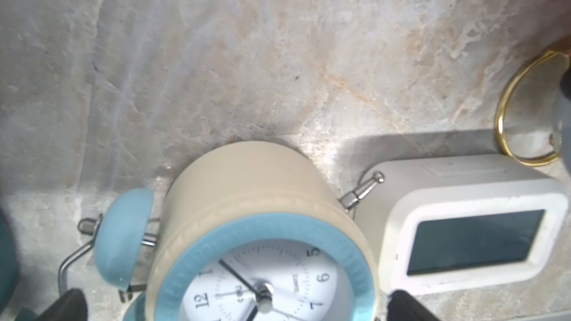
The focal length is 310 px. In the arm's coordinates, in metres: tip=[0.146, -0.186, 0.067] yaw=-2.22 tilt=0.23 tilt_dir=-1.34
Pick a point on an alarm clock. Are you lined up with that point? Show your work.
Alarm clock: pixel (262, 277)
Going straight down, the gripper lands at: (238, 271)
Error right in the image ≈ 0.009 m
Error up in the image ≈ -0.004 m
Image right, in the arm's axes = (cos(yaw), sin(yaw)) = (cos(-2.22), sin(-2.22)) = (-0.605, -0.797)
Image up, in the arm's axes = (-sin(yaw), cos(yaw)) = (0.797, -0.605)
Move = error right × image right + error up × image up = 0.009 × (-0.605, -0.797) + (-0.004) × (0.797, -0.605) = (-0.009, -0.005) m
New position = tip + move = (0.146, -0.186) + (-0.009, -0.005) = (0.137, -0.191) m
Length of the move = √((-0.009)² + (-0.005)²) = 0.010 m
Lined up (within 0.02 m)? 0.010 < 0.02, so yes
